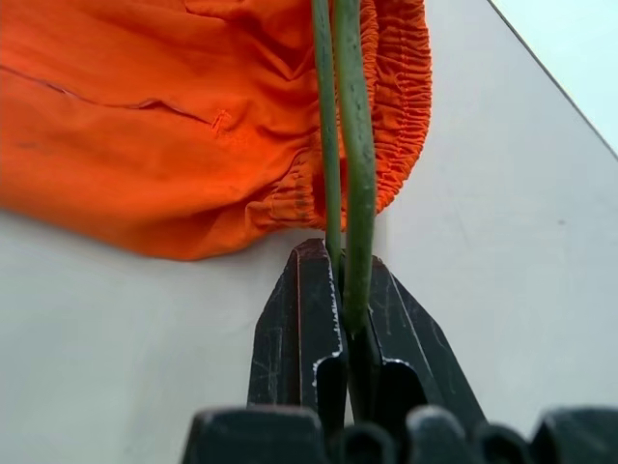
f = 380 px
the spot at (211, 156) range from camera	13 centimetres
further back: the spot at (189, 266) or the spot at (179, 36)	the spot at (179, 36)
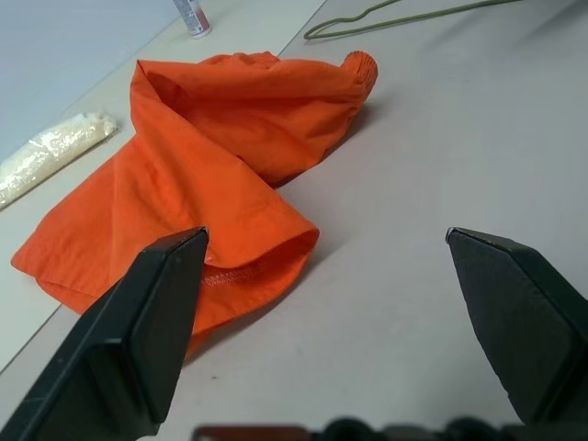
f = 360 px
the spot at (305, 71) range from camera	25 centimetres
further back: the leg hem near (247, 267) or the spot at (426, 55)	the spot at (426, 55)
